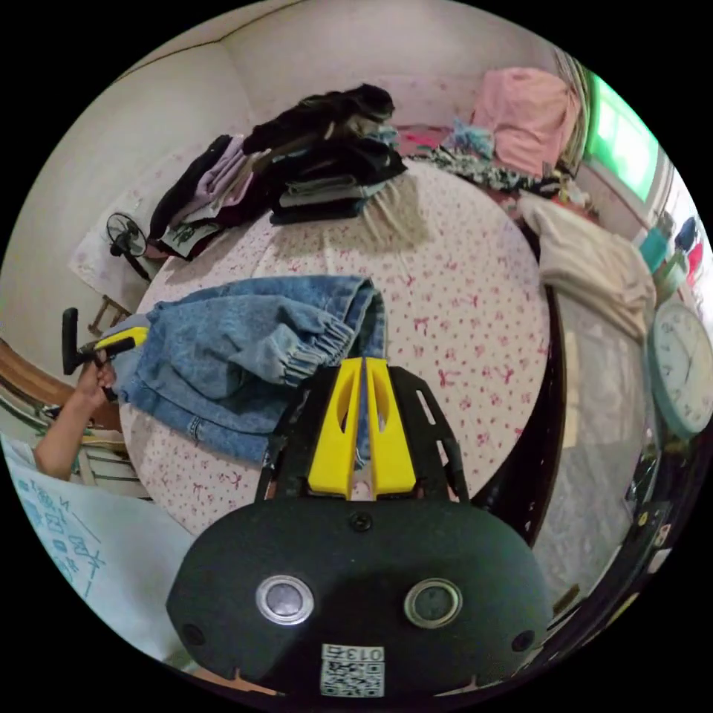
The range from the camera to the point at (434, 505) is 5 cm.
The range from the camera to the point at (191, 232) is 55 cm.
The range from the camera to the point at (192, 402) is 33 cm.
The range from the camera to the point at (223, 279) is 52 cm.
The range from the camera to the point at (512, 368) is 30 cm.
The range from the camera to the point at (503, 437) is 27 cm.
In camera coordinates, the point at (240, 282) has a depth of 41 cm.
